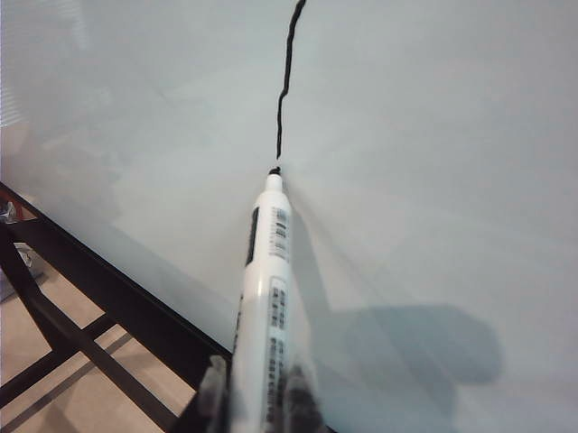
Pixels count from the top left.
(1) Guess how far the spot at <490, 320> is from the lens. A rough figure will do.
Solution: 0.14 m
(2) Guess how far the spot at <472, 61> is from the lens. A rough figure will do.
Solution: 0.11 m
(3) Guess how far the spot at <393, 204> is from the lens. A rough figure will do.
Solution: 0.15 m
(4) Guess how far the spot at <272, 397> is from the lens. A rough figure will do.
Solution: 0.09 m
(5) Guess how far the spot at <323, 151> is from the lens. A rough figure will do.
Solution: 0.16 m
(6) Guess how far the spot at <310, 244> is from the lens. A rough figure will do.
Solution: 0.19 m
